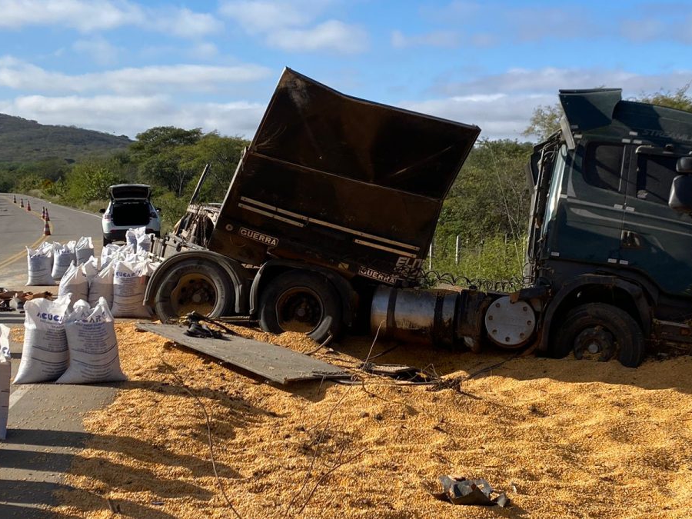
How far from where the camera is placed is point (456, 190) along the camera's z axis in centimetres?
2253

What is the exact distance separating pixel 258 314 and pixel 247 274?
575mm

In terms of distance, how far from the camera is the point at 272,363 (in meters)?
7.37

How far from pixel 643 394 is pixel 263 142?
4664 mm

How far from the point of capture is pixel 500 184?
1715cm

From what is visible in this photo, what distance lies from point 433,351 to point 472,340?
2.49 ft

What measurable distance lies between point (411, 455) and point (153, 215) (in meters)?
16.2

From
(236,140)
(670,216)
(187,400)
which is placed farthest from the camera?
(236,140)

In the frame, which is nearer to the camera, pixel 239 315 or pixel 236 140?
pixel 239 315

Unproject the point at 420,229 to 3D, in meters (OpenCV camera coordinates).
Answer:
(0.84, -0.34, 8.65)

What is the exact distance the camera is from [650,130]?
26.1 feet

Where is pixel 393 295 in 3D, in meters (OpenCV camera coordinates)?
(0.53, 0.41, 8.67)

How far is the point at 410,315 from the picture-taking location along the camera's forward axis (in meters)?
8.56

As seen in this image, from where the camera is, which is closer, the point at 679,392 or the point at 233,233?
the point at 679,392

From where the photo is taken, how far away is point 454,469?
513 cm

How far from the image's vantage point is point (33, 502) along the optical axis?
4.17 metres

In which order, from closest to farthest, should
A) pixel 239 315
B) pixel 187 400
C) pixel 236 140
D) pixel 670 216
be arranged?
pixel 187 400 < pixel 670 216 < pixel 239 315 < pixel 236 140

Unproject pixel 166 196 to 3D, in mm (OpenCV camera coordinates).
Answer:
(-9792, -3439, 42041)

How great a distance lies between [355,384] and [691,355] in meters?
3.56

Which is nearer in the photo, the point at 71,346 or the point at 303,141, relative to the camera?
the point at 71,346

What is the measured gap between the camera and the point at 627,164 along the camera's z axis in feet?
26.1

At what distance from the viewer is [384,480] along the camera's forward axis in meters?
4.79

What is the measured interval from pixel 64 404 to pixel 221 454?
151 cm
